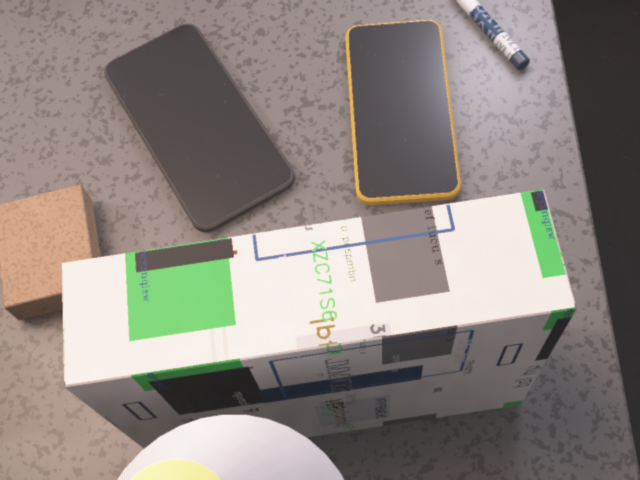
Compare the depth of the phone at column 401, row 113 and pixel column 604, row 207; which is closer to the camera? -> The phone at column 401, row 113
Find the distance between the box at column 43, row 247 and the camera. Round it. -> 56cm
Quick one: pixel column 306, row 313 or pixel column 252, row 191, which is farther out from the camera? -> Pixel column 252, row 191
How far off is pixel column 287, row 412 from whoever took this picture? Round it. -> 46cm
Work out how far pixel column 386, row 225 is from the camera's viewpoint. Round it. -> 39cm
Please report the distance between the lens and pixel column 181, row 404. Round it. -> 42cm
